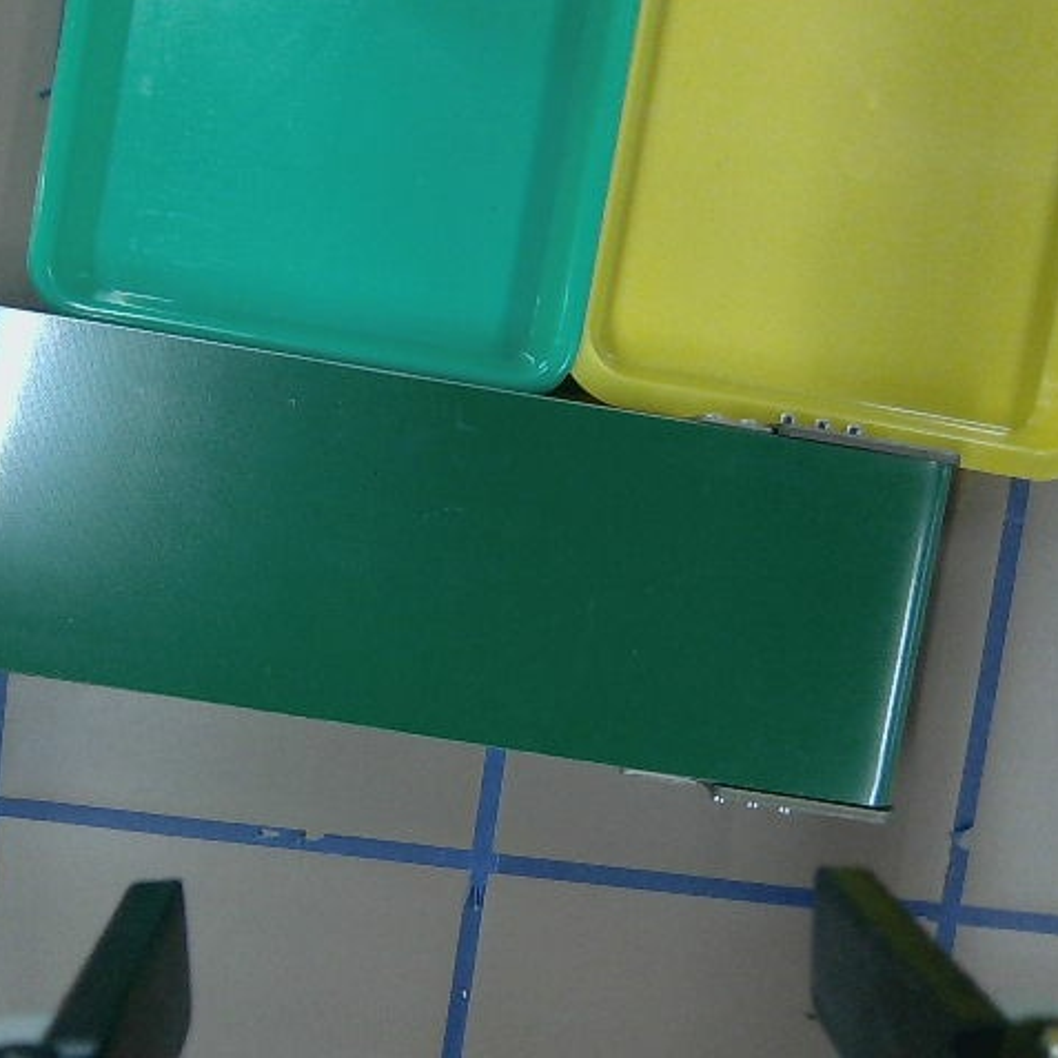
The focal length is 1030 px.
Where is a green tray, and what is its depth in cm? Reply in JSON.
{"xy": [364, 180], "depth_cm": 48.4}
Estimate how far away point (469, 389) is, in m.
0.43
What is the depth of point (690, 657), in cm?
43.5
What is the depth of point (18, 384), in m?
0.42
